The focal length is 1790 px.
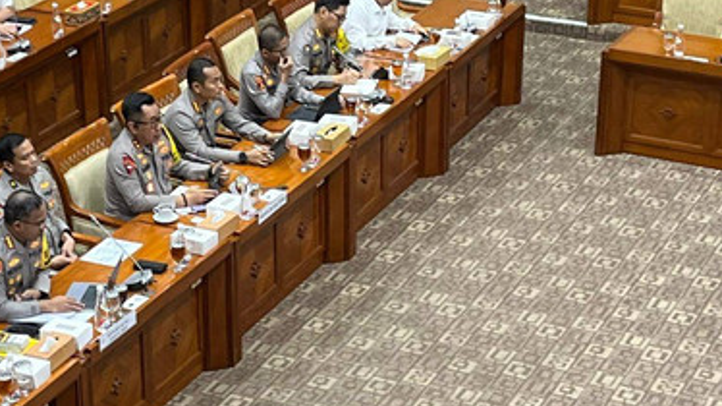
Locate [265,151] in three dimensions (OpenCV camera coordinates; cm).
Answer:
(-50, -27, 943)

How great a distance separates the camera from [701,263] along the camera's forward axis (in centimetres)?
989

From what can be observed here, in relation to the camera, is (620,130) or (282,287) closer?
(282,287)

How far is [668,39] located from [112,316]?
469 cm

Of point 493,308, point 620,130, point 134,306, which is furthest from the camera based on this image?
point 620,130

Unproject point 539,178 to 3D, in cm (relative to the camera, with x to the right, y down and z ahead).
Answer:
(108, -15, 1091)

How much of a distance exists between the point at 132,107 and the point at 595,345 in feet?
8.55

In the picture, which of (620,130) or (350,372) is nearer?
(350,372)

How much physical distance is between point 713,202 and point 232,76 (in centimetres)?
292

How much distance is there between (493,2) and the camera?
11.6 metres

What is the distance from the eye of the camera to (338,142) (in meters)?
9.54

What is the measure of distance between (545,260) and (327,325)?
4.65 ft

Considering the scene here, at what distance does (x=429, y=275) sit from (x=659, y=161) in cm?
213

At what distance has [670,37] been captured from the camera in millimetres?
11080

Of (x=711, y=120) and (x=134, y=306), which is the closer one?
(x=134, y=306)

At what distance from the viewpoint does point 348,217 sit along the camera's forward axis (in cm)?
979

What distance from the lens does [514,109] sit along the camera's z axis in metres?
11.9

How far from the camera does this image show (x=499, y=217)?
10414 millimetres

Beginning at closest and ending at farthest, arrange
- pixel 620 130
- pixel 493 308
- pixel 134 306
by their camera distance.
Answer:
pixel 134 306, pixel 493 308, pixel 620 130

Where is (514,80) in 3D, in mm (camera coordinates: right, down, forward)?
(1011, -809, 11882)

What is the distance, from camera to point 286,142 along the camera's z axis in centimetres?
954

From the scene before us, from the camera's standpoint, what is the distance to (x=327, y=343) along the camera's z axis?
29.7 feet

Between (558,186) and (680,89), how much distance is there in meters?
0.96
